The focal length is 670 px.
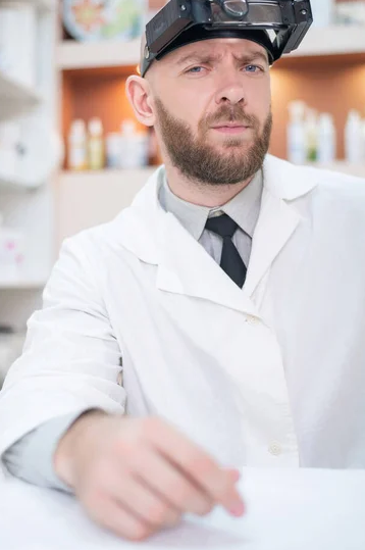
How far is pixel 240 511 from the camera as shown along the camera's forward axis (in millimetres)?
613

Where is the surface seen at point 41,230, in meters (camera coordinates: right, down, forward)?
(-0.74, -0.24, 3.52)

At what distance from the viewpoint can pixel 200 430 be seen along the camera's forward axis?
131 cm

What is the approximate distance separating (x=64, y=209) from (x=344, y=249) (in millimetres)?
2383

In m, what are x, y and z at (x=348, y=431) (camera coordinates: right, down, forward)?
(0.33, 0.31, 1.34)

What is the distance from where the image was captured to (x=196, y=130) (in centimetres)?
134

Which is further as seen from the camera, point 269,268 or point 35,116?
point 35,116

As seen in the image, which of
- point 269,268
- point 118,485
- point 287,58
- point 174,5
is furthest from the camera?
point 287,58

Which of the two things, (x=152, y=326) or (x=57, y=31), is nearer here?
(x=152, y=326)

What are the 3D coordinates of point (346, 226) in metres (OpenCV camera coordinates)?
(0.35, -0.11, 1.45)

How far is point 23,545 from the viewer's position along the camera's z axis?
0.62 m

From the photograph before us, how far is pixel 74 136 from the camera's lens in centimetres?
356

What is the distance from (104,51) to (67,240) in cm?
229

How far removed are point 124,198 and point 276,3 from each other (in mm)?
2309

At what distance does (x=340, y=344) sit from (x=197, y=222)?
0.40 metres

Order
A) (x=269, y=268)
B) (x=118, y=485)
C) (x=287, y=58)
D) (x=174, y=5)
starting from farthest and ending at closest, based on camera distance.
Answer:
(x=287, y=58) > (x=269, y=268) > (x=174, y=5) > (x=118, y=485)

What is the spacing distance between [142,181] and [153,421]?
2.88 m

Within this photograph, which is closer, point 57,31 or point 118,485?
point 118,485

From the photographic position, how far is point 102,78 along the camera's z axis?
3.76 metres

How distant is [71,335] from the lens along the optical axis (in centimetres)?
120

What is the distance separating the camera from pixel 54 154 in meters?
3.37

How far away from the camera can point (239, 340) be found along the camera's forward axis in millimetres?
1302

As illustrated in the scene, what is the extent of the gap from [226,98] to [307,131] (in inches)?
85.7
